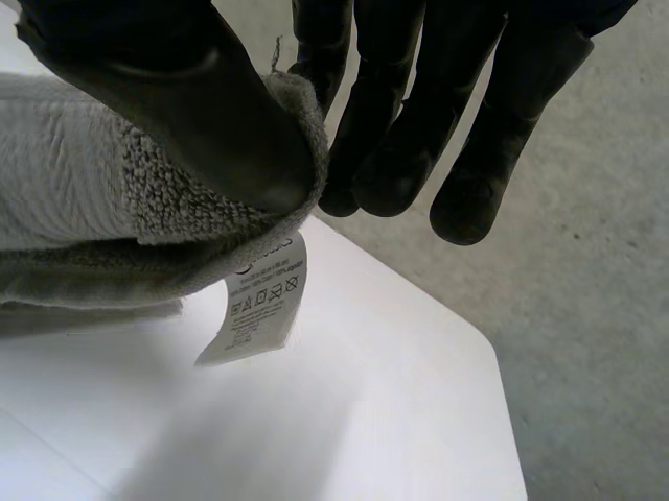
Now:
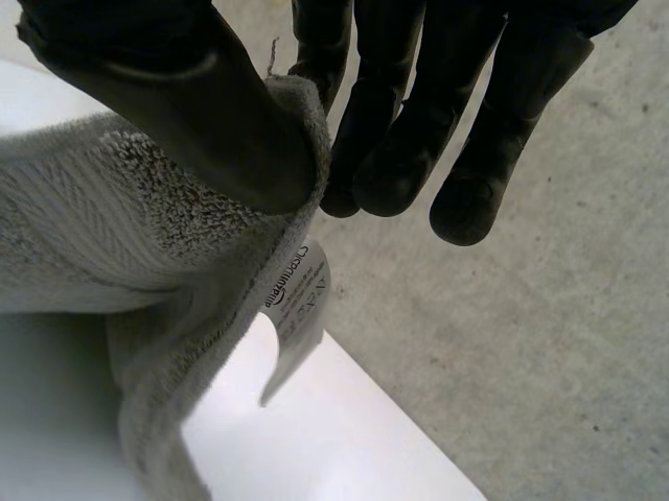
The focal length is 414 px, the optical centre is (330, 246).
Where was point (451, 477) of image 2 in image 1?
[442, 314]
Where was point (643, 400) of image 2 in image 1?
[619, 197]
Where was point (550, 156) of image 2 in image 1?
out of view
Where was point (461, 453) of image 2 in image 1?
[449, 293]
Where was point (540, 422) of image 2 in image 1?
[523, 243]
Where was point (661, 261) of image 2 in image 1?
[632, 44]
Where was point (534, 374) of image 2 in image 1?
[512, 195]
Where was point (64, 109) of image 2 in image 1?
out of view
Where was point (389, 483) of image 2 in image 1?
[384, 321]
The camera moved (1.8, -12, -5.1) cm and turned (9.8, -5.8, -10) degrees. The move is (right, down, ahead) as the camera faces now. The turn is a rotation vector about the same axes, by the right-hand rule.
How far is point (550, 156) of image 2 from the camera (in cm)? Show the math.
In image 1: out of view, so can't triangulate
Depth ≈ 62.3 cm
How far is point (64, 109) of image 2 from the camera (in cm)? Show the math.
In image 1: out of view, so can't triangulate
Depth ≈ 79.5 cm
